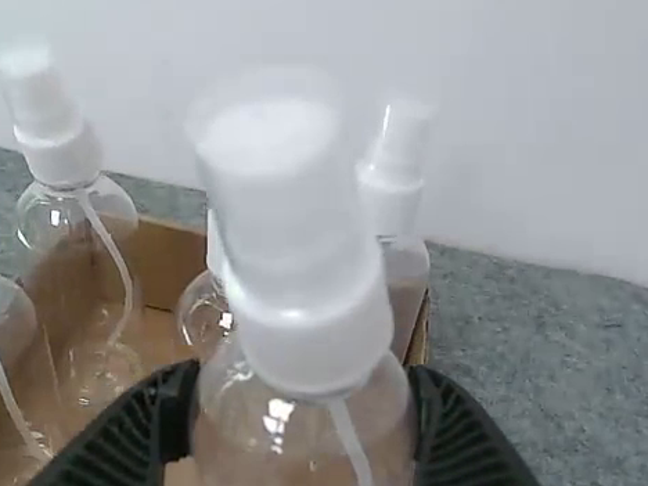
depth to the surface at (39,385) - 24.8 cm
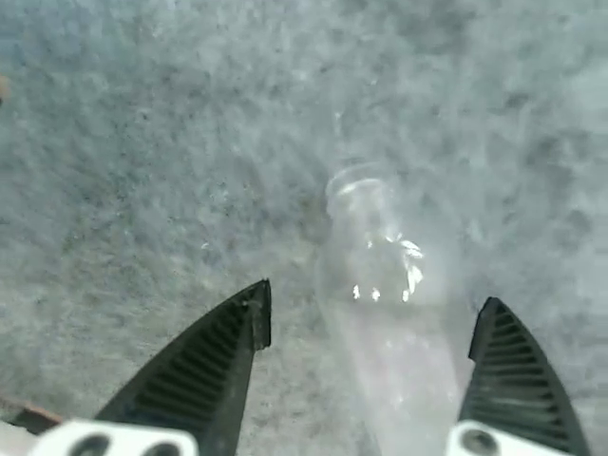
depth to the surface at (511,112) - 12.5 cm
